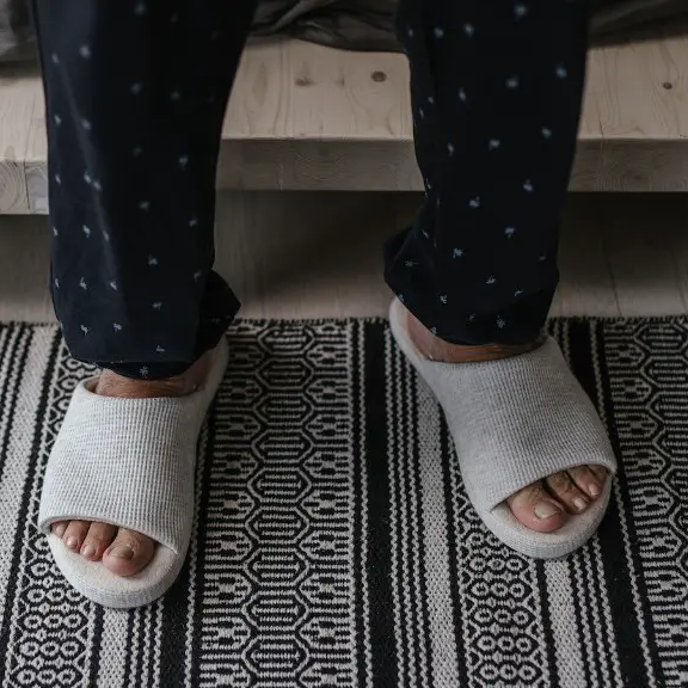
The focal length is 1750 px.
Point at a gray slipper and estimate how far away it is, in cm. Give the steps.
Position in the image: (128, 483)
Edge pixels: (96, 600), (221, 343)
Span in the image = √((221 − 96)² + (600 − 343)²) = 286 px
Real span ≈ 23.0 cm
Depth = focal length × real span / span in the image = 1750 × 23.0 / 286 = 140.7 cm
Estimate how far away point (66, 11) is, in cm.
111.8
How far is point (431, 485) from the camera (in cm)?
147.3
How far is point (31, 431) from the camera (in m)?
1.520
